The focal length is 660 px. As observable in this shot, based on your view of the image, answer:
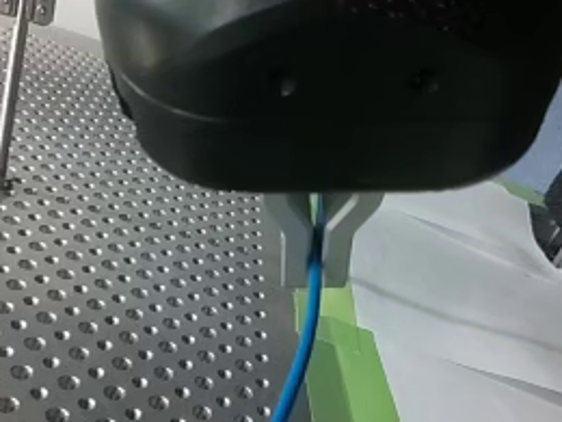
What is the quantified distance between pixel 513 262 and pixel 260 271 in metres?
0.345

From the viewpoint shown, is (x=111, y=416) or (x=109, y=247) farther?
(x=109, y=247)

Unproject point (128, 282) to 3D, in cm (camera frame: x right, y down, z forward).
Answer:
(-8.5, 4.0, 36.1)

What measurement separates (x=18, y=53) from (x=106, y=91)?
0.250 meters

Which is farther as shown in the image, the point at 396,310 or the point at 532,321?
the point at 532,321

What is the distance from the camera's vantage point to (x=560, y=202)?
2.620 ft

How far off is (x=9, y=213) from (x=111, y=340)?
119mm

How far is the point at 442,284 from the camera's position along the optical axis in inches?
20.63

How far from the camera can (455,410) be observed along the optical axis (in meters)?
0.362

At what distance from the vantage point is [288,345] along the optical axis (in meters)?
0.360

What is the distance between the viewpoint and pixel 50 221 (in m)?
0.387

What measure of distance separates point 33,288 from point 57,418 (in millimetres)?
84

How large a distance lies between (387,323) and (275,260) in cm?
8.5

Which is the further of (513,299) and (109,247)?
(513,299)

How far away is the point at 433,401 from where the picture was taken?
0.362m

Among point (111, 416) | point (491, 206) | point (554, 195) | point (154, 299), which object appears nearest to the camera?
point (111, 416)

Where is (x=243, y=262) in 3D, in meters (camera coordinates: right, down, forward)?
(-0.025, 0.034, 0.424)

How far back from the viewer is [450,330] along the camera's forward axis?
454mm

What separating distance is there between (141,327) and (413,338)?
0.597 feet

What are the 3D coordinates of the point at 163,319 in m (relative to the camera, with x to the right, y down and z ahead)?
(-0.062, 0.057, 0.341)

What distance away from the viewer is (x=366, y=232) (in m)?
0.547

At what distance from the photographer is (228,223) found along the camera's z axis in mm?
466

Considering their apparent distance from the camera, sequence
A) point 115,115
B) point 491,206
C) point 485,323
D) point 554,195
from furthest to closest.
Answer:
point 554,195 > point 491,206 > point 115,115 > point 485,323
